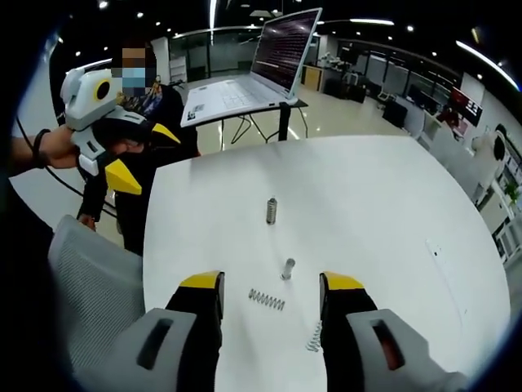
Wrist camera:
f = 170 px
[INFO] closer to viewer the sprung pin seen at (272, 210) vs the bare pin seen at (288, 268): the bare pin
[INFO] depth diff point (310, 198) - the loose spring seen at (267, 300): 13.2 cm
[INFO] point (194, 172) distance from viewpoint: 39.7 cm
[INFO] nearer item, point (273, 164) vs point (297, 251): point (297, 251)
